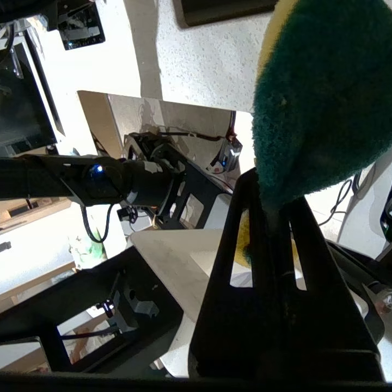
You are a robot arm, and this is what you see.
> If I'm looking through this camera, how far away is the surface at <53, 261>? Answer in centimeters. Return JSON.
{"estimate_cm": 342.5}
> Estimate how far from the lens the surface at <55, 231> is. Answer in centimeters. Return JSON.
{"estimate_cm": 346.8}
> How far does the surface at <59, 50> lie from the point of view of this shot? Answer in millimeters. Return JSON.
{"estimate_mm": 1045}
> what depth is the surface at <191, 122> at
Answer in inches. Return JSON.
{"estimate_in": 93.6}
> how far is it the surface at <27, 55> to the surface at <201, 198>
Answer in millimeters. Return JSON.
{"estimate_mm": 989}
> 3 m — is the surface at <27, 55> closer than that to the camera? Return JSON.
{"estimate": true}
